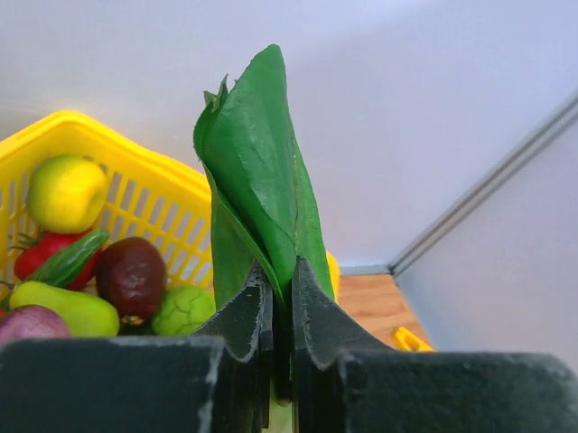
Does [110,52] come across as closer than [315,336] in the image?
No

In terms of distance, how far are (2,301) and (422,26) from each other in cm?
51.5

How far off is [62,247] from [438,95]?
499 millimetres

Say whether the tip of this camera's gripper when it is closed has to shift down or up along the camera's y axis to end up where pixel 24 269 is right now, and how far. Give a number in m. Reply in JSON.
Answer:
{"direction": "down", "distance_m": 0.031}

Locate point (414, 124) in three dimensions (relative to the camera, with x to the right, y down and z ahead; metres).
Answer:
(0.183, -0.136, 0.572)

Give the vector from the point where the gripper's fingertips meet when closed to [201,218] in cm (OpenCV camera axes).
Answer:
(-8.9, -1.6, 26.0)

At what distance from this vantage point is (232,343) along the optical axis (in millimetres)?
72

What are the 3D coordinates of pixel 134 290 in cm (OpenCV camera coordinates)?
(-15.0, 7.1, 37.6)

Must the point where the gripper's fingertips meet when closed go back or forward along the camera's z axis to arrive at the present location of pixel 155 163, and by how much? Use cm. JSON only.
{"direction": "forward", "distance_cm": 23.2}

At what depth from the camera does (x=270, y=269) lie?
0.11 m

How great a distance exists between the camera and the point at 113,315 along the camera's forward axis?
0.34 meters

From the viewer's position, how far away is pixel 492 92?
1.919ft

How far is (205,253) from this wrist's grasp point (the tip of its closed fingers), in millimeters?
298

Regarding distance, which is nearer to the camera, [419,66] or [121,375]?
[121,375]

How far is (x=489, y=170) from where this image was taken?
0.77 metres

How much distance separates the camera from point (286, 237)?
114mm

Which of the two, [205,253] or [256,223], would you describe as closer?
[256,223]

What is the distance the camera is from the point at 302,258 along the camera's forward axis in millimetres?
129

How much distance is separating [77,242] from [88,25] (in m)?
0.18

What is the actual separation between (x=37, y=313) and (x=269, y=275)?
223mm

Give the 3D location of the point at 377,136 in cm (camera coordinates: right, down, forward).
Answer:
(12.6, -11.5, 56.2)

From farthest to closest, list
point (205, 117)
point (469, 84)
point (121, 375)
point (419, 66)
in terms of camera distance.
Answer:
point (469, 84)
point (419, 66)
point (205, 117)
point (121, 375)

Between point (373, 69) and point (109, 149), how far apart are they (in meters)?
0.31

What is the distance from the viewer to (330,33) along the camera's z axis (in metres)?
0.41

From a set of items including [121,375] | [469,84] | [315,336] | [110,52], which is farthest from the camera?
[469,84]

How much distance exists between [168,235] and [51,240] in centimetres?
11.1

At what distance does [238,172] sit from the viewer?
0.11 meters
